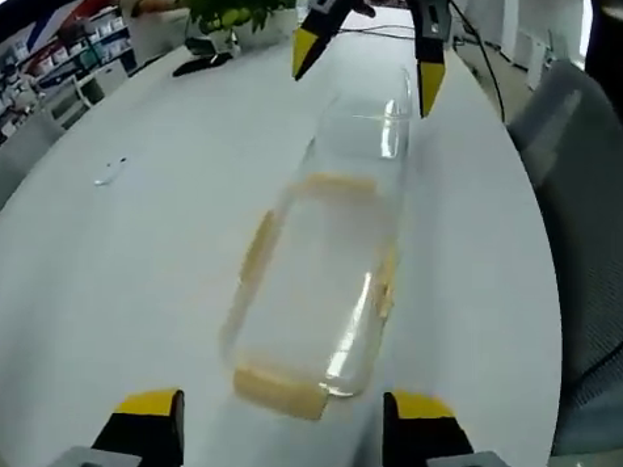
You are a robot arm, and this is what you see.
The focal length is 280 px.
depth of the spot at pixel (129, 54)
279.3 centimetres
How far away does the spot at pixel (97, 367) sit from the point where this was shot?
17.0 centimetres
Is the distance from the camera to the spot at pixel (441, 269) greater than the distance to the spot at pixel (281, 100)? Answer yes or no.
no
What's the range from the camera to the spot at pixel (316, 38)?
19.2 centimetres
